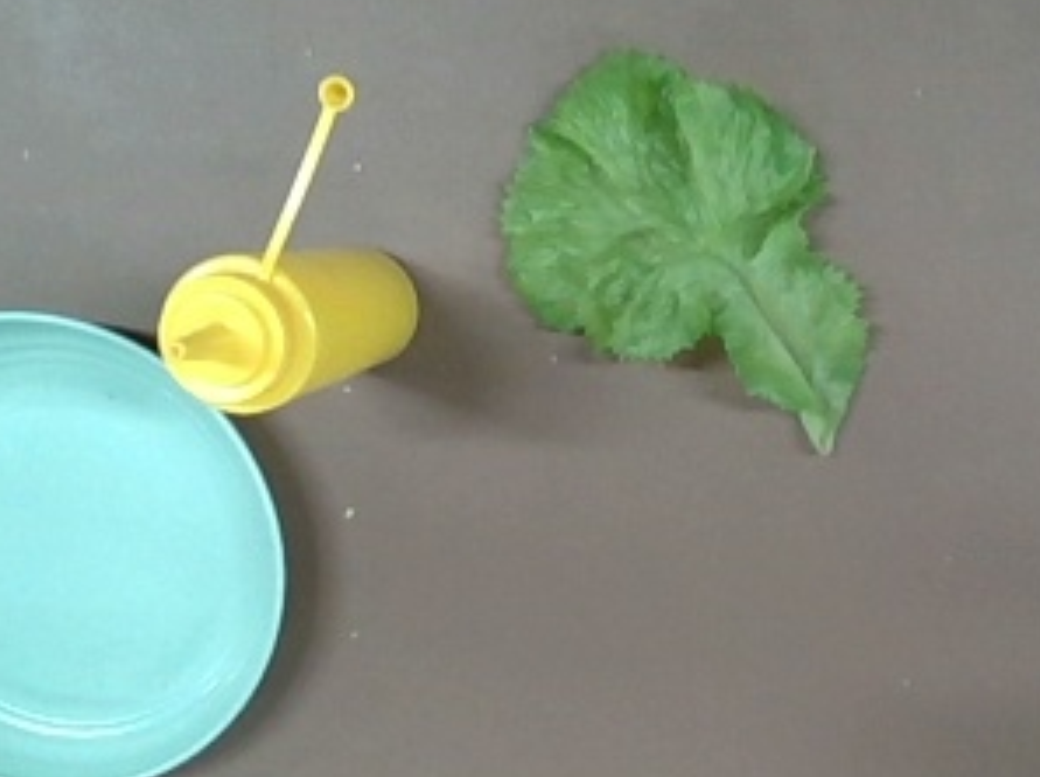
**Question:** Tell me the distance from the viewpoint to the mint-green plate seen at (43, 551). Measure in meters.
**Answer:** roughly 0.56 m

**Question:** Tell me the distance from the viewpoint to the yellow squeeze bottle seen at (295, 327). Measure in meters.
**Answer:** roughly 0.41 m

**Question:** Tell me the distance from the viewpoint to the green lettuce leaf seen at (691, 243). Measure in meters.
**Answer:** roughly 0.53 m

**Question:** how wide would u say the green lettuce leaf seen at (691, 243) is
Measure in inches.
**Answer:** roughly 6 in

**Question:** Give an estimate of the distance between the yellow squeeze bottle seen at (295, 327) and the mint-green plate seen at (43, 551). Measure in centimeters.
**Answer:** roughly 22 cm

